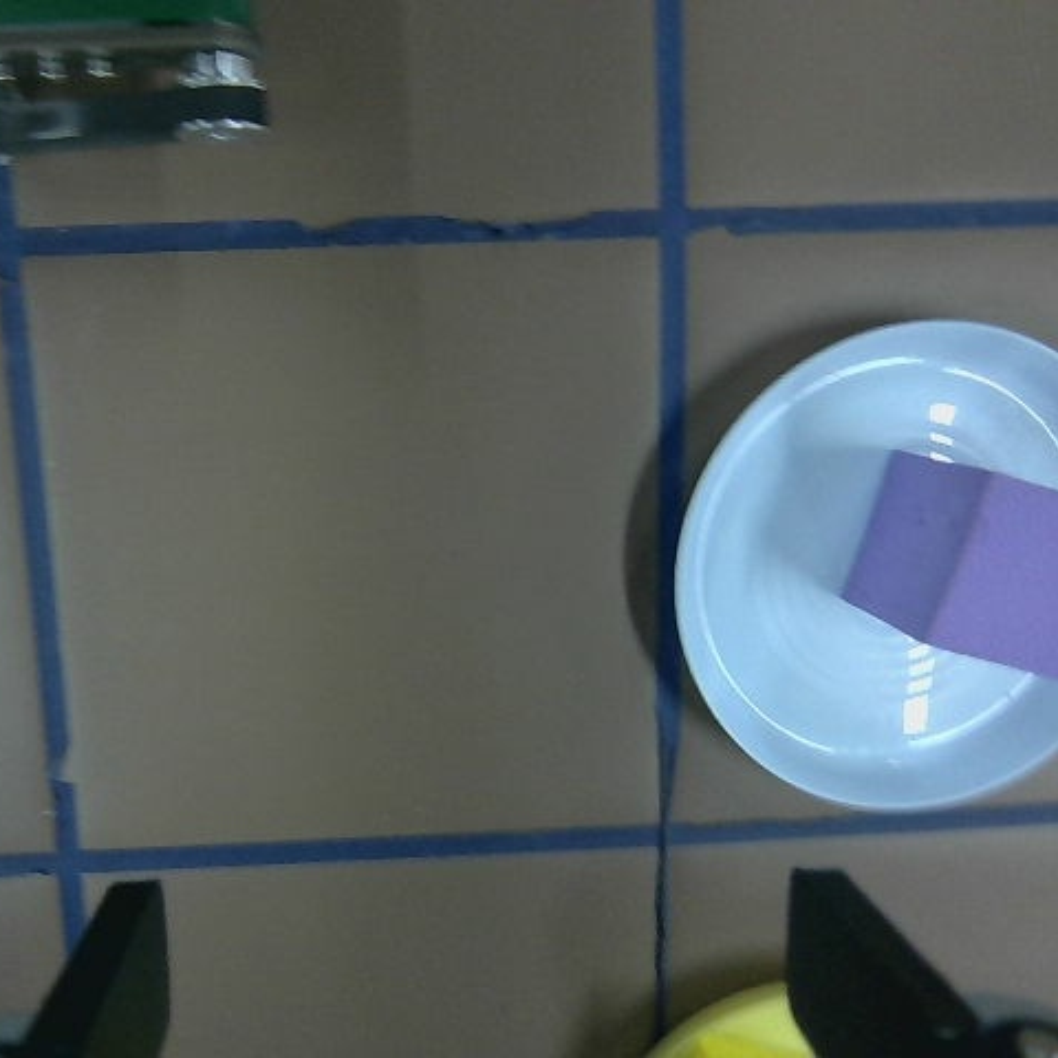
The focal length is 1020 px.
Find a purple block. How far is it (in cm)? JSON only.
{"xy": [975, 563], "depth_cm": 33.8}
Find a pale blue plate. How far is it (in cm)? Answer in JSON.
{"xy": [743, 664], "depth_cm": 40.4}
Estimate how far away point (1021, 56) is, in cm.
37.0
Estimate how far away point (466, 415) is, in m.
0.386
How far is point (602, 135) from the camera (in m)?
0.369
